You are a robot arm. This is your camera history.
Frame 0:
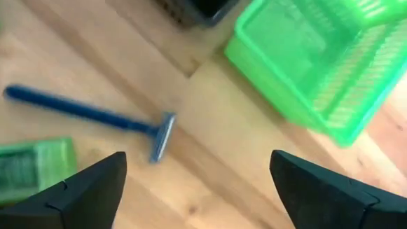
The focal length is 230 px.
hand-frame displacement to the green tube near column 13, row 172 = 113mm left / 18mm down / 22mm forward
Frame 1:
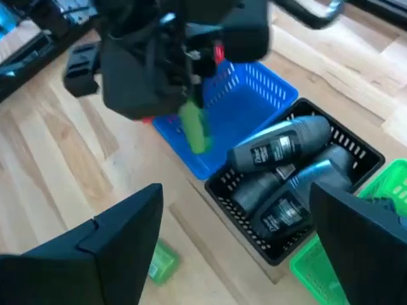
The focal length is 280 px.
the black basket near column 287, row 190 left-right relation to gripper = right
